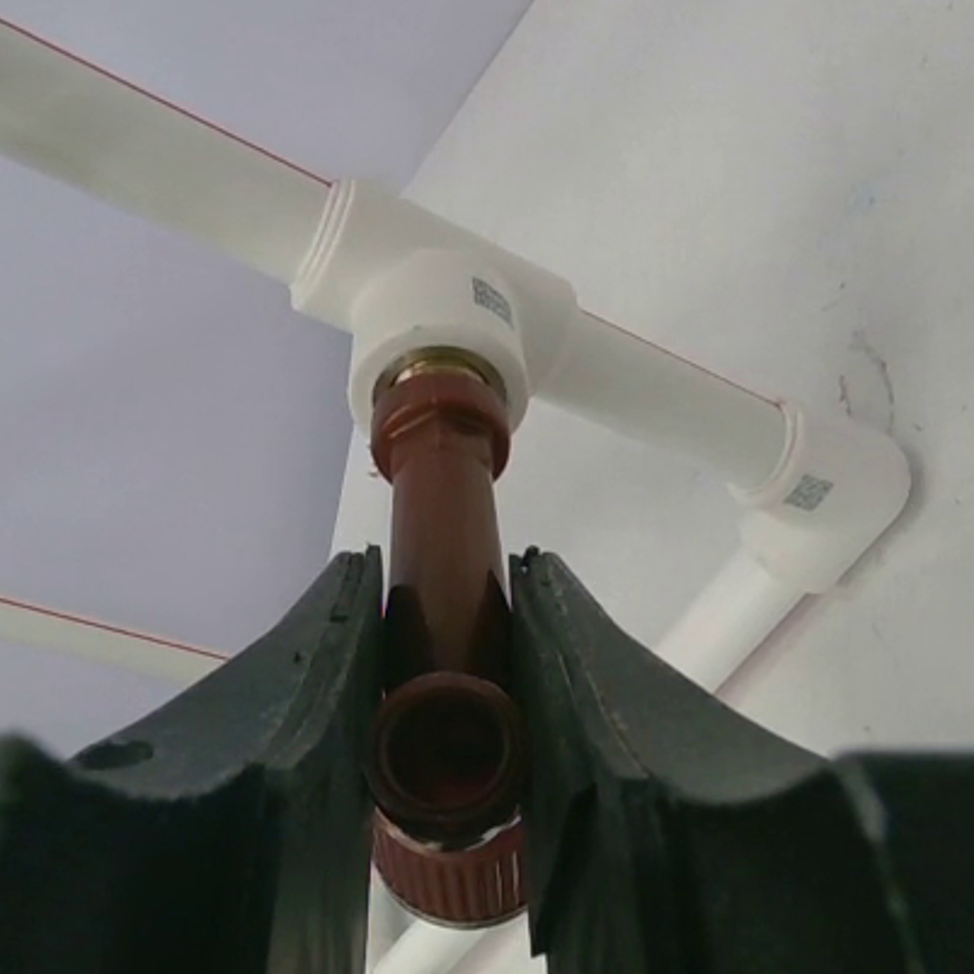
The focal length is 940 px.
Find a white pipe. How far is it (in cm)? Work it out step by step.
Location: (13, 93)
Edges: (98, 196), (147, 96)
Size in the image = sqrt((147 - 98)^2 + (196 - 96)^2) = 111 px
Actual size ≈ 2.3 cm
Distance = focal length * actual size / size in the image = 940 * 2.3 / 111 = 19.5 cm
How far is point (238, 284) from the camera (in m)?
0.96
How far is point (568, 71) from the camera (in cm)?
62.3
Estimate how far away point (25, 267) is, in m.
0.88
